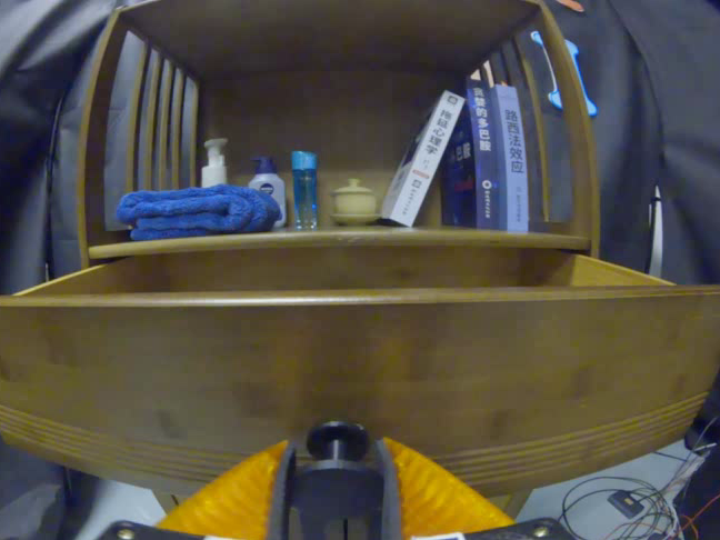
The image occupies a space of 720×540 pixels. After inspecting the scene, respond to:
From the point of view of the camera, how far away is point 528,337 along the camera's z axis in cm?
14.0

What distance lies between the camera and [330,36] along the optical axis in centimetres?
46.6

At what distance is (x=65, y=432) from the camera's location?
13.5 cm

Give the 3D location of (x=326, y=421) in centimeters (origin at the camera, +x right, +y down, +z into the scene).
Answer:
(-1.4, 7.3, 14.1)

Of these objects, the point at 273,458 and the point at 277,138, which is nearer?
the point at 273,458

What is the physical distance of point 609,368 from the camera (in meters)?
0.15

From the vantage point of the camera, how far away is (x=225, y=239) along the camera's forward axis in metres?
0.32

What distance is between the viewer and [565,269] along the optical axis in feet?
1.16

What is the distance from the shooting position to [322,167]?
0.65 meters

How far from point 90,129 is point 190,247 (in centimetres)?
20.2

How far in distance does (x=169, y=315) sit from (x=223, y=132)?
2.035 feet

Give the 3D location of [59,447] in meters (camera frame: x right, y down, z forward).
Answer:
(-0.180, 0.116, 0.135)

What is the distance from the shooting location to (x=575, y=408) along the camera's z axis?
149 millimetres

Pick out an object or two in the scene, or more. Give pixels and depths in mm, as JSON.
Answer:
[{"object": "black knob", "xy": [338, 439], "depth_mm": 130}, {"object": "blue towel", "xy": [198, 210], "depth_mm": 357}, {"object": "countertop", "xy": [341, 242], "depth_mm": 316}]

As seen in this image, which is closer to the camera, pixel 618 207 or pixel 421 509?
pixel 421 509

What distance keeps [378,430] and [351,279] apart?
29.1cm

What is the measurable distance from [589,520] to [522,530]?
0.96 m

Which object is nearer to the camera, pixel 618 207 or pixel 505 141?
pixel 505 141
